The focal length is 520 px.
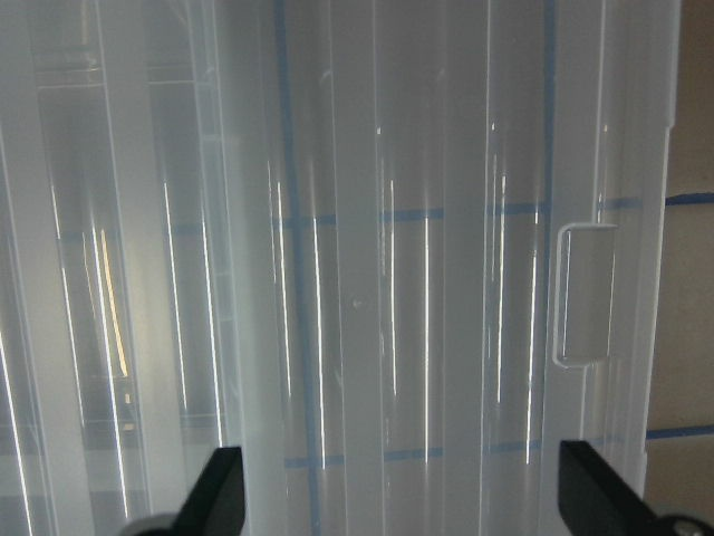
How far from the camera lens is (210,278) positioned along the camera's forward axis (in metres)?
0.473

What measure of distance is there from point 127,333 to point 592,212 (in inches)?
17.49

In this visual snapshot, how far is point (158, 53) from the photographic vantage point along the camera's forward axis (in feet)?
1.432

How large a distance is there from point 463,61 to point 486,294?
21.2 centimetres

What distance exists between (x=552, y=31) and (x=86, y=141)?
41.7 centimetres

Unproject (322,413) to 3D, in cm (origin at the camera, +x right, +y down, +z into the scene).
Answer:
(-3.5, 14.2, 50.6)

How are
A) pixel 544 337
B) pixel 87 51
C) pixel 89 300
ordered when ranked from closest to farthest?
pixel 87 51 → pixel 89 300 → pixel 544 337

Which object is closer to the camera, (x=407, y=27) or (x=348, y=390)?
(x=407, y=27)

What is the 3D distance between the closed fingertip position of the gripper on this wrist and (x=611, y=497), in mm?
63

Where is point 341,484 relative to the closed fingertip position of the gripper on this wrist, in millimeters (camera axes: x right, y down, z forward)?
(-29, 159, 360)

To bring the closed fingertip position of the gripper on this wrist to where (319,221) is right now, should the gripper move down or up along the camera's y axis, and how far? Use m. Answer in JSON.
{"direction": "up", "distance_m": 0.100}

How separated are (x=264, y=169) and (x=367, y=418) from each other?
258 millimetres

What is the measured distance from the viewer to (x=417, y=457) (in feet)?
1.703

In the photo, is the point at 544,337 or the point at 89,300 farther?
the point at 544,337

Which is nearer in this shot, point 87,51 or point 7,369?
point 87,51

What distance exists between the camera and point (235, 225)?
1.536ft

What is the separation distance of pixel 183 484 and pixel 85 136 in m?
0.334

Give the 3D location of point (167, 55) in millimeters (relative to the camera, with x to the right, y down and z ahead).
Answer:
(-162, -180, 438)

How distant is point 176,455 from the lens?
498 mm

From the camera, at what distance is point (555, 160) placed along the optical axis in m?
0.476

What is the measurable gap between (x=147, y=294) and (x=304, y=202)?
6.44 inches

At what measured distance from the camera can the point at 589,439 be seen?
1.705ft

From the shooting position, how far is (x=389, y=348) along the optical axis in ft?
1.640

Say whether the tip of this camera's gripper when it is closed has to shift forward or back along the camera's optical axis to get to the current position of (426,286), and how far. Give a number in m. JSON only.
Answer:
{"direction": "forward", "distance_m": 0.331}

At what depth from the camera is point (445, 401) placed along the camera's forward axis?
0.512 meters

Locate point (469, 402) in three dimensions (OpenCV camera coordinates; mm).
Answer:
(109, 133, 513)

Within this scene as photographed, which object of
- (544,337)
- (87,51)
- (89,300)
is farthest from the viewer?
(544,337)
